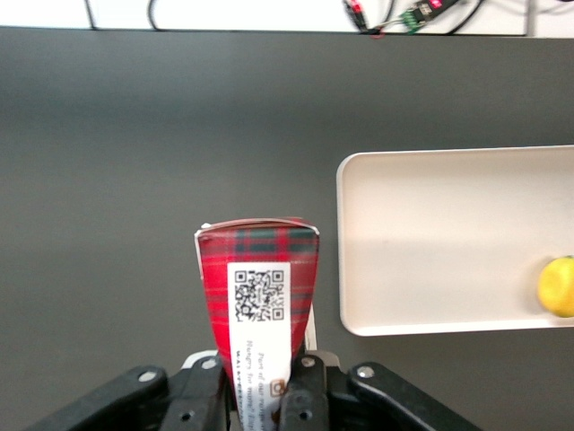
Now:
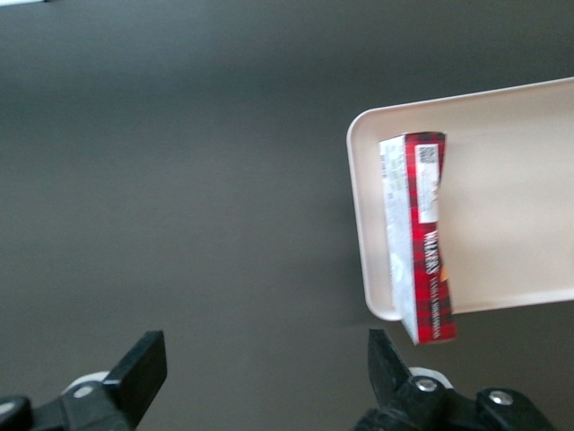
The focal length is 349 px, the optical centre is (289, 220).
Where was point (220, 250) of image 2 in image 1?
hidden
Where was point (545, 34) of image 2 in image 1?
[499, 112]
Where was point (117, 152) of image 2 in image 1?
[135, 163]
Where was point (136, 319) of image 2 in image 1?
[130, 316]
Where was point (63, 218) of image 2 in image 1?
[75, 216]
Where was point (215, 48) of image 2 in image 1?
[235, 87]
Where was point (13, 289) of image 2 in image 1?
[15, 278]
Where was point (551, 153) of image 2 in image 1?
[501, 205]
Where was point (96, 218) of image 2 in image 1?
[106, 219]
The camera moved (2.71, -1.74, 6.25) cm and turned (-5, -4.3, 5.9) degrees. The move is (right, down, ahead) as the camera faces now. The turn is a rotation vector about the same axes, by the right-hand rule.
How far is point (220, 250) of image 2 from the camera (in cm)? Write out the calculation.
Match in image 1: hidden, so can't triangulate
Depth: about 45.1 cm
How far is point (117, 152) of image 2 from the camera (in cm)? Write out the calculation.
Match in image 1: (135, 163)
Lens distortion: small
Without the rotation = (135, 163) rotated by (5, 4.3, -5.9) degrees = (157, 148)
Parallax in x = 157 - 117 = 40 px
Pixels from centre = 157 - 289 = -132 px
Depth = (focal length * move right - pixels from centre * move ahead) / parallax = (349 * 2.71 - (-132) * 6.25) / 40 = (945.79 - (-825)) / 40 = 1770.79 / 40 = 44.3 cm
